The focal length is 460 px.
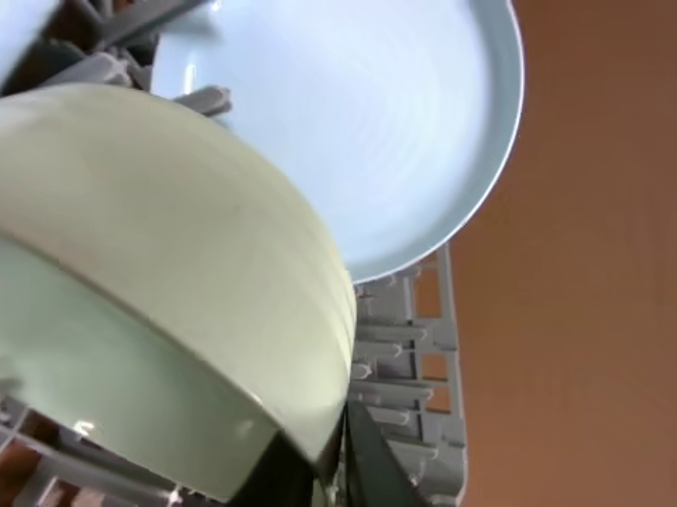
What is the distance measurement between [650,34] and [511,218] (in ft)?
0.664

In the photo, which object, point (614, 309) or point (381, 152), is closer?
point (381, 152)

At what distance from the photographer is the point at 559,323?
1.454ft

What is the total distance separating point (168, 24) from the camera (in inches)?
8.81

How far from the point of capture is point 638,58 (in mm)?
421

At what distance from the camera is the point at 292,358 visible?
7.3cm

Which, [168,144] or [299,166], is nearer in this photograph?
[168,144]

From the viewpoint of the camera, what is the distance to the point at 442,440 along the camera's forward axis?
1.392ft

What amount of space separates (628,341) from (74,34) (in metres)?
0.478

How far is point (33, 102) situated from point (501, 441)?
0.498 metres

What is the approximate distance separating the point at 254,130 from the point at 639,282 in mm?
371

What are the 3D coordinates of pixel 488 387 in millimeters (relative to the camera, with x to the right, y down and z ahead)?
(153, 137, 470)

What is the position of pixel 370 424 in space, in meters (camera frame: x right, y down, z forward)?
(0.005, 0.030, 0.080)

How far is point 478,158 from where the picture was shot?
0.231 metres

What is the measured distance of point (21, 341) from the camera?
0.126 metres

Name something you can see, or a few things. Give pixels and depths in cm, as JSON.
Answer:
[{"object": "plate", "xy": [358, 114], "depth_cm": 24.4}]

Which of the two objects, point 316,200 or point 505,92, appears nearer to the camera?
point 505,92

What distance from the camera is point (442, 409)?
427 mm
